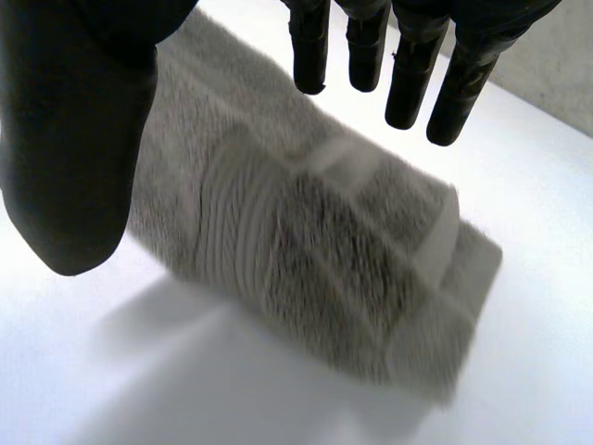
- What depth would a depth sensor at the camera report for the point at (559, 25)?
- 49.8cm
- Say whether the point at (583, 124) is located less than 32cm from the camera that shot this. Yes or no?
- No
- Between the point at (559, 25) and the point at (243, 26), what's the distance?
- 43.7cm
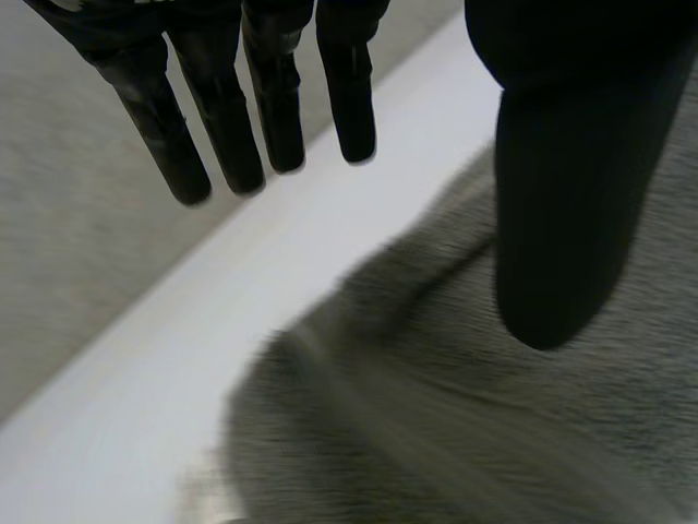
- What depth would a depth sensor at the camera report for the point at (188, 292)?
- 51.7cm
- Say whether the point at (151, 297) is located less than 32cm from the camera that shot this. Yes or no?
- No
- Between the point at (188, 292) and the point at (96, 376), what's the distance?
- 13.4cm
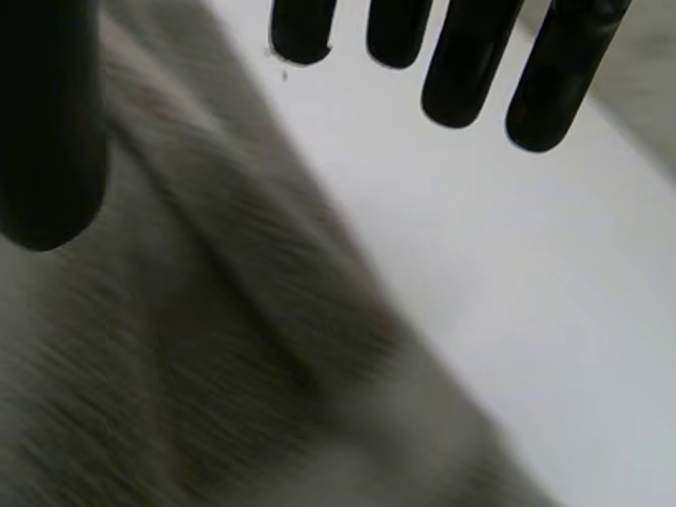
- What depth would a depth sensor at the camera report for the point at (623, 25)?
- 58.0cm
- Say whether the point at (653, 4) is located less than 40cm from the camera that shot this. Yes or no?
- No
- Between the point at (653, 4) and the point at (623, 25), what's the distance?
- 2.9cm
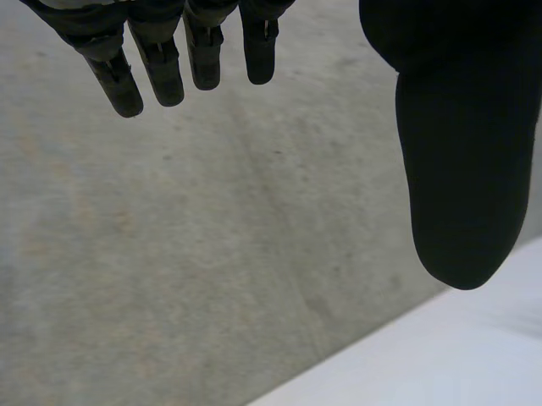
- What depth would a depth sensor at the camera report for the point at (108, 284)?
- 58.6cm
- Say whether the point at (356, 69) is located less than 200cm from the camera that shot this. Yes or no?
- Yes
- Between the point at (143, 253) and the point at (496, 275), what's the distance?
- 75.0cm
